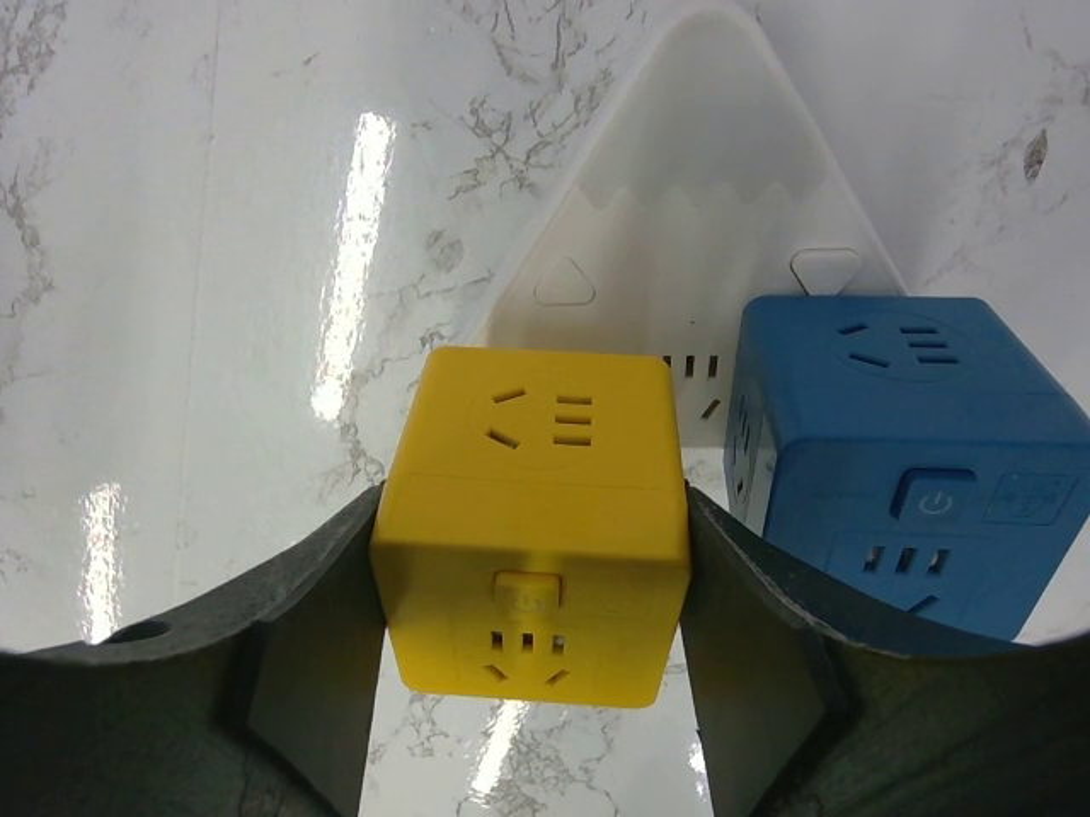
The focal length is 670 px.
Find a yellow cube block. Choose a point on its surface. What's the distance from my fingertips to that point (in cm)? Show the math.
Where the fingertips would meet: pixel (533, 503), depth ≈ 14.9 cm
Yellow cube block: pixel (532, 537), depth ≈ 11.9 cm
Ahead = object depth − fingertip depth = 11.9 − 14.9 = -3.0 cm
Right of the fingertips ≈ 0.0 cm
Down from the fingertips ≈ 0.2 cm
Total distance = √(ahead² + right² + down²) = √((-3.0)² + 0.0² + 0.2²) = 3.0 cm
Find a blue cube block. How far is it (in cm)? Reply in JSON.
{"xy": [906, 451], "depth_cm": 12.2}
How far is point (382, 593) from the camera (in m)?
0.127
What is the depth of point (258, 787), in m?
0.073
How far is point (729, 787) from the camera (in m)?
0.103
